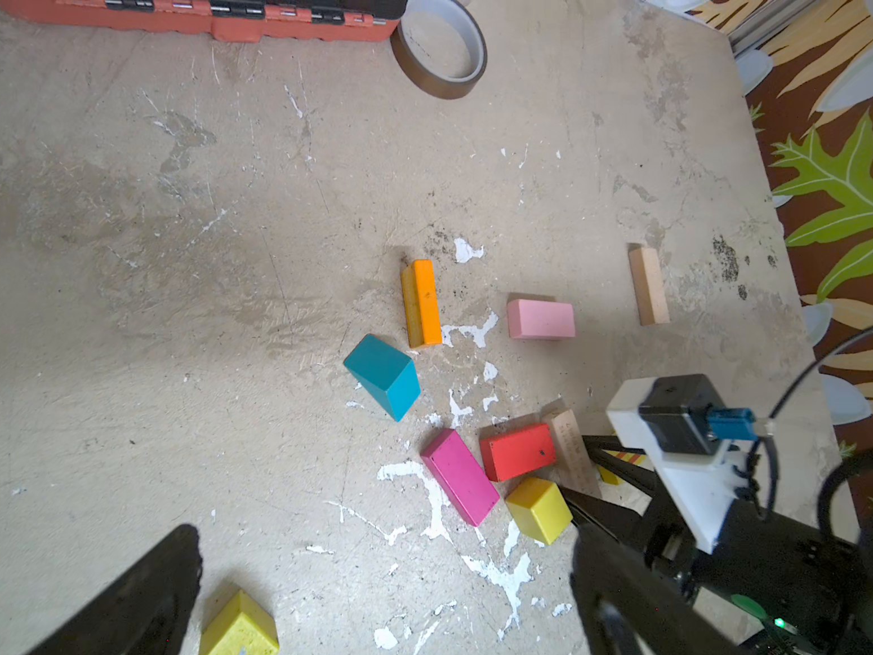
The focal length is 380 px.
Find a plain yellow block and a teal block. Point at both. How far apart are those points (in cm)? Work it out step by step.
Plain yellow block: at (540, 513), depth ~ 27.5 cm
Teal block: at (375, 362), depth ~ 26.3 cm
Gap across the image ~ 15.8 cm
Depth gap = 27.5 - 26.3 = 1.2 cm
Distance = sqrt(gap across the image**2 + depth gap**2) = sqrt(15.8**2 + 1.2**2) = 15.8 cm
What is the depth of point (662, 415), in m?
0.201
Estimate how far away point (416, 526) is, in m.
0.270
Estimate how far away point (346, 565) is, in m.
0.249
